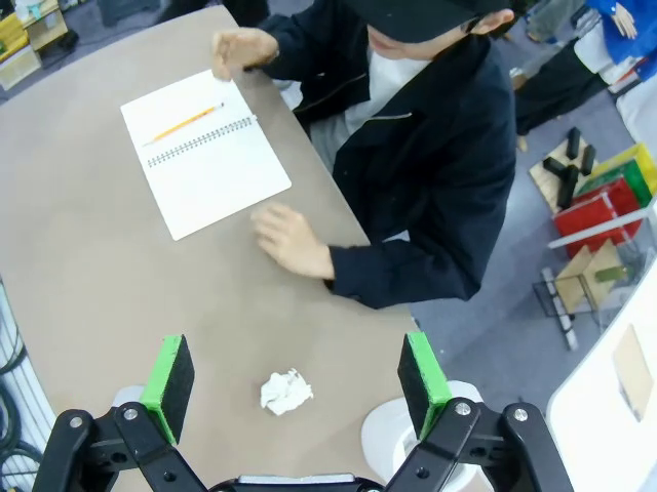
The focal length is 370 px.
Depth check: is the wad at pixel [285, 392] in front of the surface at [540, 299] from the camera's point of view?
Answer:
Yes
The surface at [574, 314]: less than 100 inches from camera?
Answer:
Yes
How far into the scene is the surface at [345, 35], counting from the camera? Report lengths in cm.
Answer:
Depth: 58.9 centimetres.
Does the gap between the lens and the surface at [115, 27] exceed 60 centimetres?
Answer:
Yes
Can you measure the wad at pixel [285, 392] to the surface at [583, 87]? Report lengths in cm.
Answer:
Just about 168.0 centimetres.
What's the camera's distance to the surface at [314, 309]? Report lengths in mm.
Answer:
573 millimetres from the camera.
